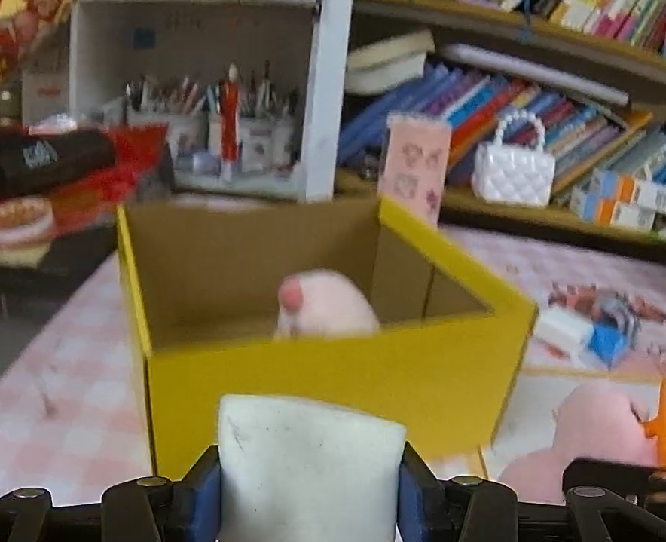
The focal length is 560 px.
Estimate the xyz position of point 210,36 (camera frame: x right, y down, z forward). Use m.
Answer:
(-0.228, -0.450, 0.991)

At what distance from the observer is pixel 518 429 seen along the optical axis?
0.408m

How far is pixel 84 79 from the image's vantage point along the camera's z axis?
0.829 m

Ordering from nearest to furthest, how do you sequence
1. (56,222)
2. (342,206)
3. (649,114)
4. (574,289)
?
(342,206), (56,222), (574,289), (649,114)

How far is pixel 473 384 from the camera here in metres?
0.342

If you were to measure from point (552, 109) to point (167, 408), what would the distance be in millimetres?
778

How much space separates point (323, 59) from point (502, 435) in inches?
21.43

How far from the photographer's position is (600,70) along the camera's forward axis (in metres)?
0.832

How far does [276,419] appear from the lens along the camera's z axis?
0.426 feet

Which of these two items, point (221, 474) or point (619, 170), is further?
point (619, 170)

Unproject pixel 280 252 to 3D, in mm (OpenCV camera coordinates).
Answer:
(-45, -16, 488)

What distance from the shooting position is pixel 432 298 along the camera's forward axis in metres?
0.440

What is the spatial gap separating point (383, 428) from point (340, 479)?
0.015m

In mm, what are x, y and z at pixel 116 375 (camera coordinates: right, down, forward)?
(-168, 79, 408)

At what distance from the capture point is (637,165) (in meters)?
0.844

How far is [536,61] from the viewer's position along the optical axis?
0.820 meters

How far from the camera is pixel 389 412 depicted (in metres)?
0.322

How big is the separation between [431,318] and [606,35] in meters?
0.634

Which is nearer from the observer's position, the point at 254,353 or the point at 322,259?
the point at 254,353

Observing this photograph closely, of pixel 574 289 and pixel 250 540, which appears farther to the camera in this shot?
pixel 574 289

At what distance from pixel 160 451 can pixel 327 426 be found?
174 mm

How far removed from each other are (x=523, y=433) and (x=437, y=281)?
136 millimetres

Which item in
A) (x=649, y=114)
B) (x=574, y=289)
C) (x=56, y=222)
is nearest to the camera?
(x=56, y=222)
